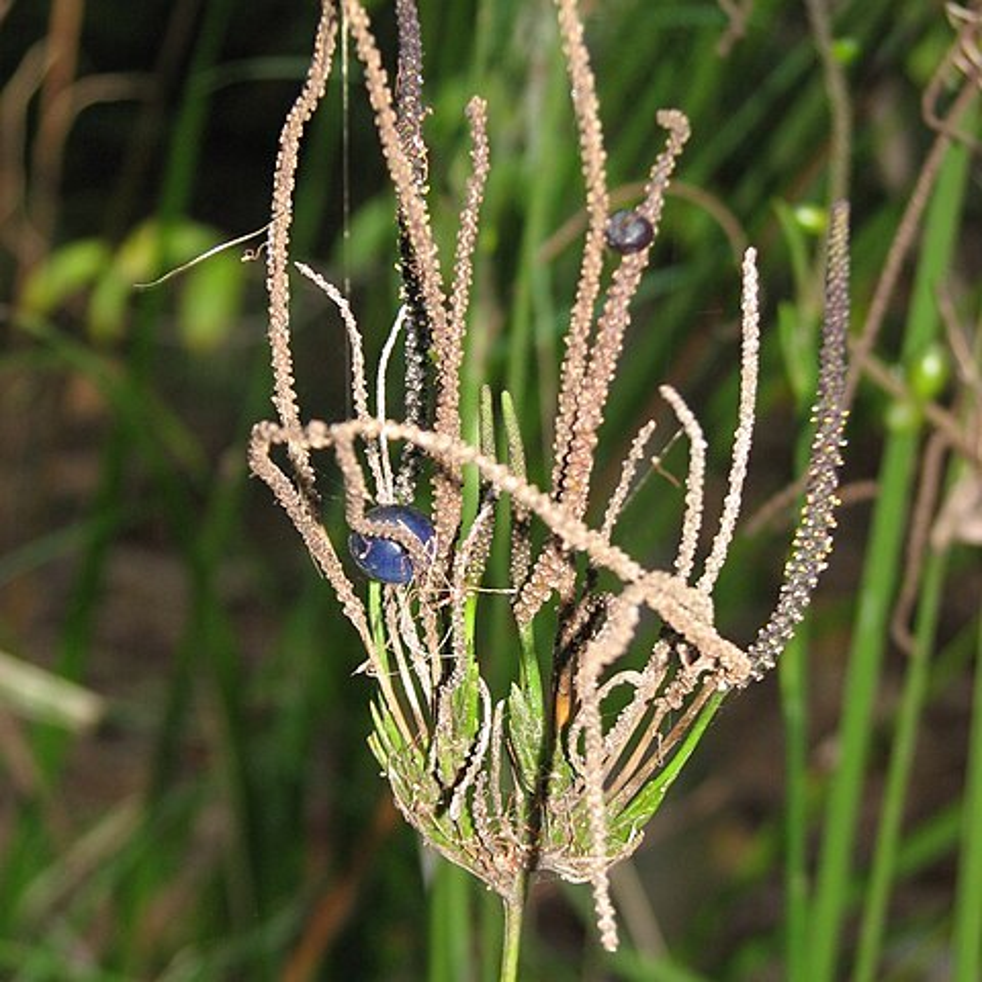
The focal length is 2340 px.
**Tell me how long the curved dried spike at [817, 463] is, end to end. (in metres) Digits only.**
0.06

